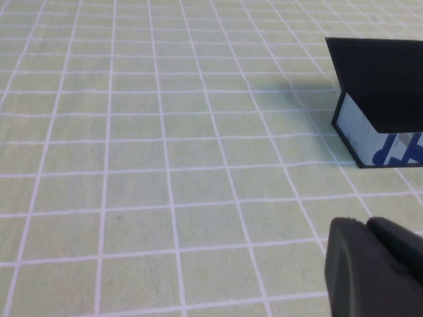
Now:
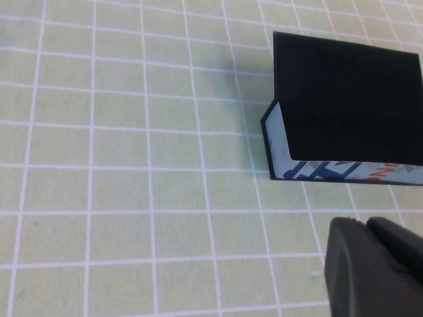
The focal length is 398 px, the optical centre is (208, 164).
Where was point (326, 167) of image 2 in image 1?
[418, 143]
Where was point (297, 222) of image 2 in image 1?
[402, 203]
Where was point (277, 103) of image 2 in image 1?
[346, 94]
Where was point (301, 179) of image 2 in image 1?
[393, 165]
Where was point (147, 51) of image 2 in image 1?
[207, 84]
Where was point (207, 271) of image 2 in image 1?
[314, 253]
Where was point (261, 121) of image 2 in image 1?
[332, 123]
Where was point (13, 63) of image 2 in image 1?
[87, 101]
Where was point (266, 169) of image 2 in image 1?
[351, 160]
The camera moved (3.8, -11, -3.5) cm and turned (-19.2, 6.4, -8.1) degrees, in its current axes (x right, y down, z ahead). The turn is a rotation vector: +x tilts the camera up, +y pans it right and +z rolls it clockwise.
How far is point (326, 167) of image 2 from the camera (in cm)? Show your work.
Match in image 1: (418, 143)
Lens distortion: small
Without the rotation = (418, 143) rotated by (19.2, -6.4, 8.1) degrees = (385, 35)
Shift in y = 35 - 167 = -132 px
Pixels from centre = 35 - 164 = -129 px
Depth = (focal length * move down - pixels from centre * move ahead) / shift = (398 * (-11) - (-129) * (-3.5)) / (-132) = (-4378 - 451.5) / (-132) = -4829.5 / (-132) = 36.6 cm
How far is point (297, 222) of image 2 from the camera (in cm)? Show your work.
Match in image 1: (402, 203)
Lens distortion: small
Without the rotation = (402, 203) rotated by (19.2, -6.4, 8.1) degrees = (354, 93)
Shift in y = 93 - 222 = -129 px
Pixels from centre = 93 - 164 = -71 px
Depth = (focal length * move down - pixels from centre * move ahead) / shift = (398 * (-11) - (-71) * (-3.5)) / (-129) = (-4378 - 248.5) / (-129) = -4626.5 / (-129) = 35.9 cm
